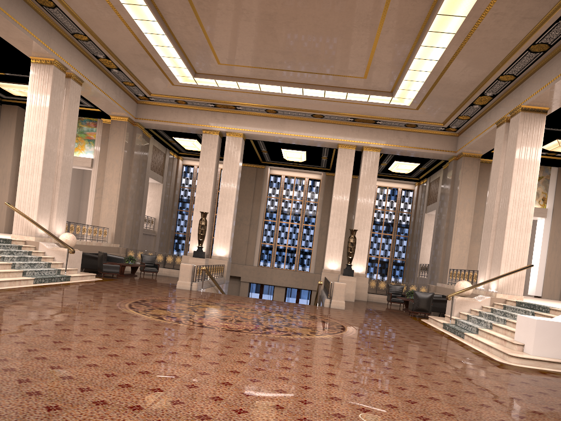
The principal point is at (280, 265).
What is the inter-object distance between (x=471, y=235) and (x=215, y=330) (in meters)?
14.8

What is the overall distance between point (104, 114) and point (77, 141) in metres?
1.96

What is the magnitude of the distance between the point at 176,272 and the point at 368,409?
16674 mm

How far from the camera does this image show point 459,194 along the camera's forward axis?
62.9ft

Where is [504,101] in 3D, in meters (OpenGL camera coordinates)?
(6.95, 5.10, -14.94)

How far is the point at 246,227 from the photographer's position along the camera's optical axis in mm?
27144

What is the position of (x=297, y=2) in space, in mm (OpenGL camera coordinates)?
(398, 6268, -11489)

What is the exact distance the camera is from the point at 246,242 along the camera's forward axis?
27.2 meters

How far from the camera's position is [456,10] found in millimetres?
10770

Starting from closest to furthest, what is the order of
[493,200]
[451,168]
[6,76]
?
[493,200]
[6,76]
[451,168]

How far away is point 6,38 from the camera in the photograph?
42.8 feet

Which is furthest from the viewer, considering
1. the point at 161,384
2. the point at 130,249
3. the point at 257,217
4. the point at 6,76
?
the point at 257,217

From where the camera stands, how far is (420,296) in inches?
596

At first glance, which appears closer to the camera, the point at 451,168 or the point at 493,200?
the point at 493,200

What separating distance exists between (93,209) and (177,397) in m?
18.3

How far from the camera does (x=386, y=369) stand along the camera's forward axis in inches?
263

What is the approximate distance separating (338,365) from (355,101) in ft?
43.5

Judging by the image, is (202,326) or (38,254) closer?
(202,326)

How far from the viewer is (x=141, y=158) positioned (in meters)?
21.8

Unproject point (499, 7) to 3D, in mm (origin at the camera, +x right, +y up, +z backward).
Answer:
(4752, 5598, -10480)

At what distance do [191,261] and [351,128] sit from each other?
8.52 meters

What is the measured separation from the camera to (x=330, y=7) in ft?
37.9

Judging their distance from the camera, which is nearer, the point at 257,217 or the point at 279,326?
the point at 279,326
